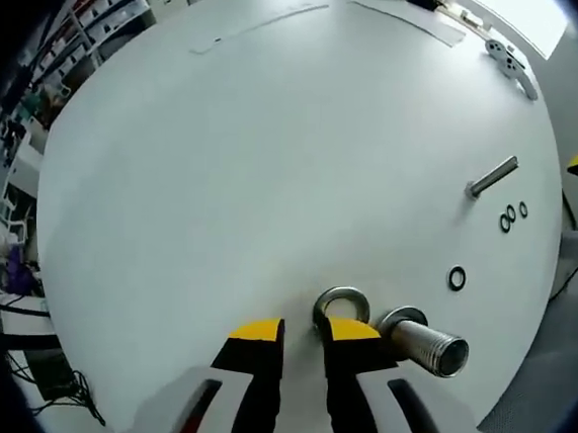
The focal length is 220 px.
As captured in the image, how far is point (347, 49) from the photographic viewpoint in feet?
0.677

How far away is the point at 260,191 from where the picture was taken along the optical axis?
15.2 cm

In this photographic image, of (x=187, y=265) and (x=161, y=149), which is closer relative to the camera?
(x=187, y=265)

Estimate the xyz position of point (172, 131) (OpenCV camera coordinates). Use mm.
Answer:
(-119, -87, 183)

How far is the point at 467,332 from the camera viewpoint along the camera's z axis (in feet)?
0.344

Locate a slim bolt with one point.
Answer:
[492,177]

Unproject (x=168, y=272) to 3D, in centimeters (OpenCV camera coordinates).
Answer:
(-9.2, 4.1, 14.0)

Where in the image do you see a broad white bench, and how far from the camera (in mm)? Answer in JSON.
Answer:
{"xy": [266, 140], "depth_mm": 166}

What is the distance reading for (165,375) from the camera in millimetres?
115

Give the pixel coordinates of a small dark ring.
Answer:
[458,278]

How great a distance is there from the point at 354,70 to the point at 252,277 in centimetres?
23.1

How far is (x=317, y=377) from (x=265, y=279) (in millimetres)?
76

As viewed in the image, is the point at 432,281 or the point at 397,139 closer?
the point at 432,281

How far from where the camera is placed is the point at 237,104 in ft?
0.601

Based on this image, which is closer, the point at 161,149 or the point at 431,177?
the point at 431,177

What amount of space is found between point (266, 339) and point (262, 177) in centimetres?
11.1

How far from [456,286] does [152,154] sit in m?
0.292

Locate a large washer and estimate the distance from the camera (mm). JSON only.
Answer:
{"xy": [341, 306], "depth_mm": 124}

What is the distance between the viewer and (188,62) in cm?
22.9

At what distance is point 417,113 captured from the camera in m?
0.166

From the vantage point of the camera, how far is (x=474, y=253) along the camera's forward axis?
123mm

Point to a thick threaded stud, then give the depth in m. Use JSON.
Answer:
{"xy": [424, 342], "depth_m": 0.069}
